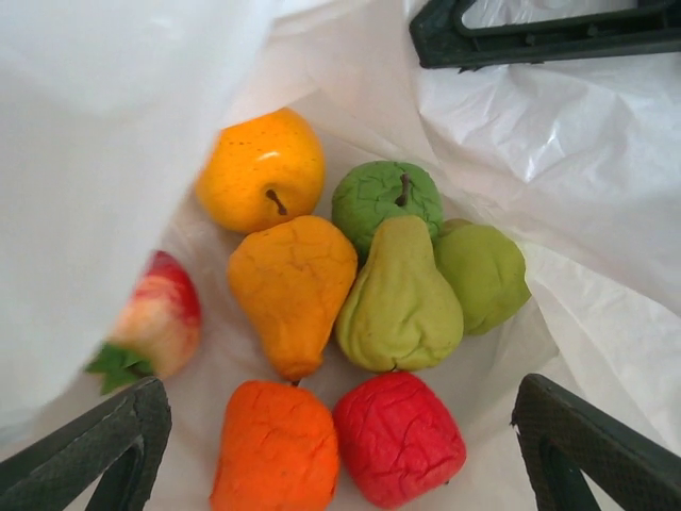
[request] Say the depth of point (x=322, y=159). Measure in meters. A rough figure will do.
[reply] roughly 0.25 meters
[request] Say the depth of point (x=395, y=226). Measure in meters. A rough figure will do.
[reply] roughly 0.23 meters
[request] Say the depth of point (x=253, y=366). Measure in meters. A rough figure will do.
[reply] roughly 0.23 meters
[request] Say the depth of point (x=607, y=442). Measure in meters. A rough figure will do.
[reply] roughly 0.07 meters
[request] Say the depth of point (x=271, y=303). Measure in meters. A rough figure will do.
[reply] roughly 0.21 meters
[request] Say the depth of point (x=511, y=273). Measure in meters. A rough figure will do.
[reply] roughly 0.25 meters
